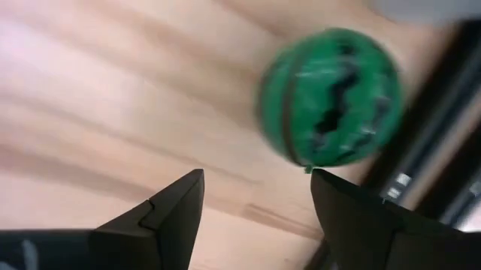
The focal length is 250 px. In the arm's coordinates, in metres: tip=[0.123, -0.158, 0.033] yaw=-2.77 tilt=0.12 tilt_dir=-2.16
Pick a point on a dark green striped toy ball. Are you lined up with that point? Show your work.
Dark green striped toy ball: at (329, 104)
Going straight down, the gripper lands at: (249, 147)
Offset right in the picture ≈ 0.024 m
Offset up in the picture ≈ 0.035 m
Picture right, in the arm's axes = (cos(yaw), sin(yaw)) = (cos(-2.77), sin(-2.77)) = (-0.932, -0.363)
Picture up, in the arm's axes = (-sin(yaw), cos(yaw)) = (0.363, -0.932)
Move = offset right * picture right + offset up * picture up = 0.024 * (-0.932, -0.363) + 0.035 * (0.363, -0.932) = (-0.010, -0.041) m
Target = tip + move = (0.123, -0.158) + (-0.010, -0.041) = (0.113, -0.199) m
Length of the move = sqrt((-0.010)^2 + (-0.041)^2) = 0.042 m
Lined up (within 0.02 m)? 0.042 >= 0.02, so no
